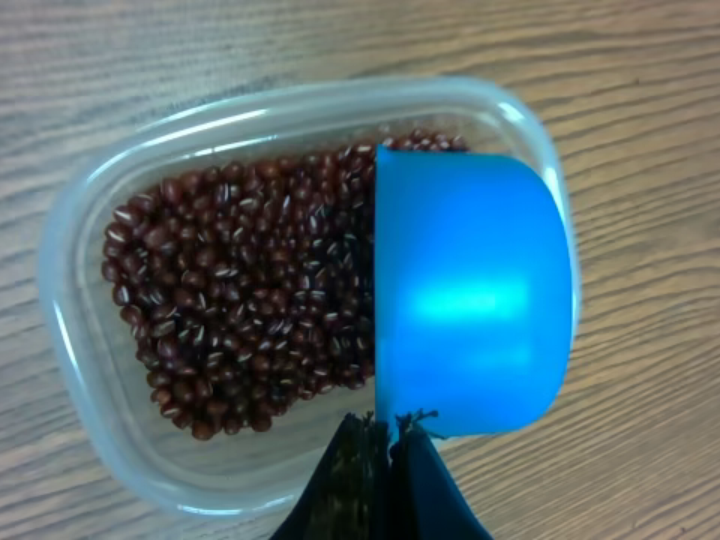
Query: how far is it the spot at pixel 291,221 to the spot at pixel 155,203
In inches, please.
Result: 1.7 inches
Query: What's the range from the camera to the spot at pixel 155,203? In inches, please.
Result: 6.3 inches
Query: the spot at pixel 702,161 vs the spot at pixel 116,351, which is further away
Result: The spot at pixel 702,161
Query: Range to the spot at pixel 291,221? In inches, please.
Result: 6.7 inches
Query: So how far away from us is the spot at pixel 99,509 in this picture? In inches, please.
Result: 8.0 inches
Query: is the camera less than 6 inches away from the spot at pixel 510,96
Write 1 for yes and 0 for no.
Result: 0
